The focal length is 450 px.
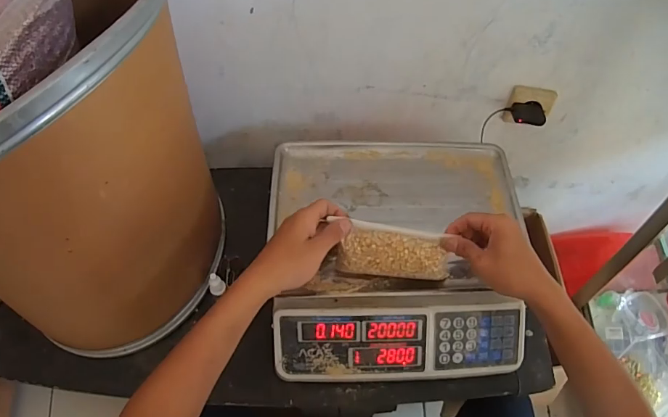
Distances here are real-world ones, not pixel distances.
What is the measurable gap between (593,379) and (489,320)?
0.187 meters

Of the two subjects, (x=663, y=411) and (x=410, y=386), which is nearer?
(x=410, y=386)

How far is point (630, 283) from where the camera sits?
87.2 centimetres

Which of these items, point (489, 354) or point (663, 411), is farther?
point (663, 411)

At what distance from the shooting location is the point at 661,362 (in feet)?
2.445

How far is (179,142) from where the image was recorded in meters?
0.477

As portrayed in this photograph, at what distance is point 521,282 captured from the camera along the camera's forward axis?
0.426 metres

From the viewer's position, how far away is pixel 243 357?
544 millimetres

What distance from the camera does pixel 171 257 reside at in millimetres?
510

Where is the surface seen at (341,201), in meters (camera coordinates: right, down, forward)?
(0.010, -0.009, 0.604)

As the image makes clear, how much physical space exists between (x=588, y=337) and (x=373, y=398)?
0.305 metres

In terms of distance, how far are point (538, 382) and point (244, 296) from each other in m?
0.436

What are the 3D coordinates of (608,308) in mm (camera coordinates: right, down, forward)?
(605, 217, 838)

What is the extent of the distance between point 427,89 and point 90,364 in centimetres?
66.9

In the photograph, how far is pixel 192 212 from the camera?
52.6 centimetres

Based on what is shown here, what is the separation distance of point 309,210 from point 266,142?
33.8 cm

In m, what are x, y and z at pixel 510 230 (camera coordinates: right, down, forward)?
(0.183, 0.022, 0.439)

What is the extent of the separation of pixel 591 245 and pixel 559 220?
0.429ft

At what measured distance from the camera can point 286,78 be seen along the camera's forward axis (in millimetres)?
668

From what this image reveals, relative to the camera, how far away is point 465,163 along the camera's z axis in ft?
2.052
